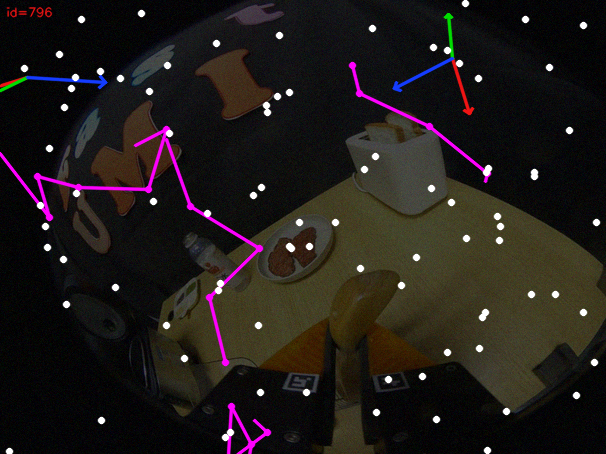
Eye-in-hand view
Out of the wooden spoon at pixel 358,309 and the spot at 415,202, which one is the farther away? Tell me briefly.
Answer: The spot at 415,202 is further away.
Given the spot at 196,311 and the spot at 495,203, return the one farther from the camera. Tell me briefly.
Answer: The spot at 196,311 is more distant.
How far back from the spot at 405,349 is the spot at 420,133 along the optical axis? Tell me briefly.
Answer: The spot at 420,133 is 181 mm farther back.
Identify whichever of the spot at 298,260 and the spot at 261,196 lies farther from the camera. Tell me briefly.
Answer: The spot at 261,196 sits farther back.
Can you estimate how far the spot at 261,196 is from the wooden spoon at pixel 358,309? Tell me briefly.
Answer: It's about 579 mm.
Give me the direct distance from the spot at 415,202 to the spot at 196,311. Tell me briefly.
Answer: ~666 mm
